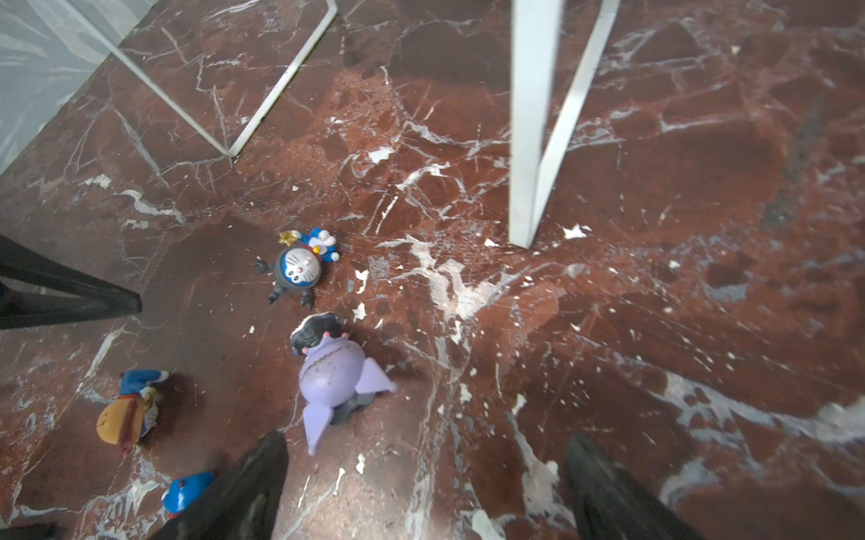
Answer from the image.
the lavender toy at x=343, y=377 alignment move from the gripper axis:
3.8 cm left, 2.9 cm down
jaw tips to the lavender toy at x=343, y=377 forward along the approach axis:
5.6 cm
